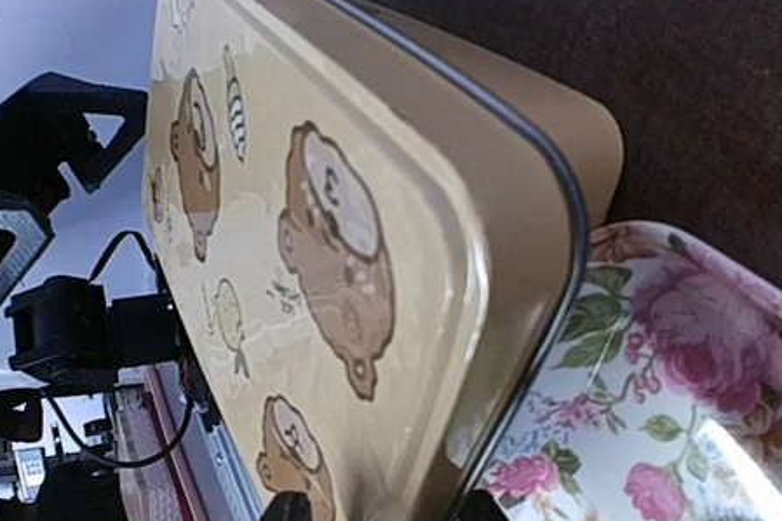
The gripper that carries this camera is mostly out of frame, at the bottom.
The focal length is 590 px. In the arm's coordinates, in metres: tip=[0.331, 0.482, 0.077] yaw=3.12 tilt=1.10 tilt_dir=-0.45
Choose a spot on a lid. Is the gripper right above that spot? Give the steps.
Lid: pixel (370, 230)
Where the gripper would land: (383, 516)
Offset right in the picture: about 0.007 m (as if seen from straight overhead; perspective puts the point's pixel left of the landing spot)
Offset up in the picture: about 0.051 m
Picture right, in the arm's axes = (cos(yaw), sin(yaw)) = (cos(3.12), sin(3.12)) = (-1.000, 0.022)
Picture up, in the arm's axes = (-sin(yaw), cos(yaw)) = (-0.022, -1.000)
Move = offset right * picture right + offset up * picture up = 0.007 * (-1.000, 0.022) + 0.051 * (-0.022, -1.000) = (-0.008, -0.051) m
Goal = tip + move = (0.331, 0.482) + (-0.008, -0.051) = (0.323, 0.431) m
Length of the move = sqrt((-0.008)^2 + (-0.051)^2) = 0.052 m
Lined up (within 0.02 m)? 0.052 >= 0.02, so no
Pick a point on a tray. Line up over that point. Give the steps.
Tray: pixel (699, 403)
Where the gripper would land: (383, 516)
Offset right in the picture: about 0.026 m
Offset up in the picture: about 0.016 m
Picture right, in the arm's axes = (cos(yaw), sin(yaw)) = (cos(3.12), sin(3.12)) = (-1.000, 0.022)
Picture up, in the arm's axes = (-sin(yaw), cos(yaw)) = (-0.022, -1.000)
Move = offset right * picture right + offset up * picture up = 0.026 * (-1.000, 0.022) + 0.016 * (-0.022, -1.000) = (-0.026, -0.015) m
Goal = tip + move = (0.331, 0.482) + (-0.026, -0.015) = (0.305, 0.467) m
Length of the move = sqrt((-0.026)^2 + (-0.015)^2) = 0.030 m
Lined up to begin with (within 0.02 m)? 0.030 >= 0.02, so no
